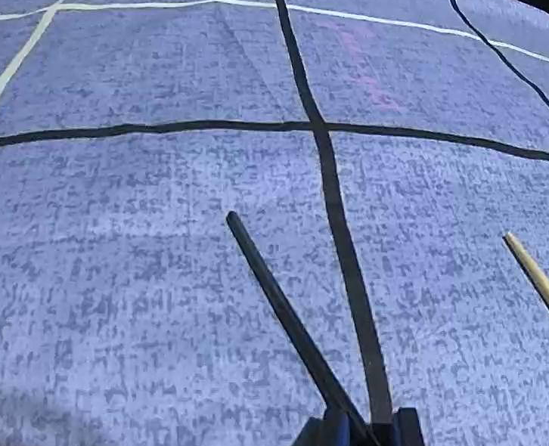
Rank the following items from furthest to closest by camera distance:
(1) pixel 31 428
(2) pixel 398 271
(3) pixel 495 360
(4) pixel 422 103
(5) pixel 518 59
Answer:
(5) pixel 518 59
(4) pixel 422 103
(2) pixel 398 271
(3) pixel 495 360
(1) pixel 31 428

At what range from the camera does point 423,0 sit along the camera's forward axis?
1.190 feet

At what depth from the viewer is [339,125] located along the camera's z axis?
0.681 ft

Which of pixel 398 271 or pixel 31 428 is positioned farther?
pixel 398 271

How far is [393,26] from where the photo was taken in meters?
0.307

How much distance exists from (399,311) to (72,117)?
0.529 feet

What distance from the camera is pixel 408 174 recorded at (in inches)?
7.54

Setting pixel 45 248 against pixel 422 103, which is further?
pixel 422 103

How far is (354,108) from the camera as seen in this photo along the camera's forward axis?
0.220 m

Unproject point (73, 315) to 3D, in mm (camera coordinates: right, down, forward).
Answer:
(-62, 25, 130)

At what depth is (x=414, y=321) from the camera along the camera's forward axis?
0.142m

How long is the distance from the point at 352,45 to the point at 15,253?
0.722 feet

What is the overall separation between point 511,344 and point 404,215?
64mm

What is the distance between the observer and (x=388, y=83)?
0.244 meters

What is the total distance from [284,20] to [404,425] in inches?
10.29

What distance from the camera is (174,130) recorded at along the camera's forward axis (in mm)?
192

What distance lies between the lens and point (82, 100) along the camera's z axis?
0.203m

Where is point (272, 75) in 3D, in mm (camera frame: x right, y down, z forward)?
(-3, -76, 232)

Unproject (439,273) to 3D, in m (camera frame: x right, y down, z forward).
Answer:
(0.058, 0.017, 0.157)

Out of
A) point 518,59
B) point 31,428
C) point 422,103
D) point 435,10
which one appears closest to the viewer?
point 31,428

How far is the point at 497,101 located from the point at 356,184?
136 mm

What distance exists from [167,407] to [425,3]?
0.376m
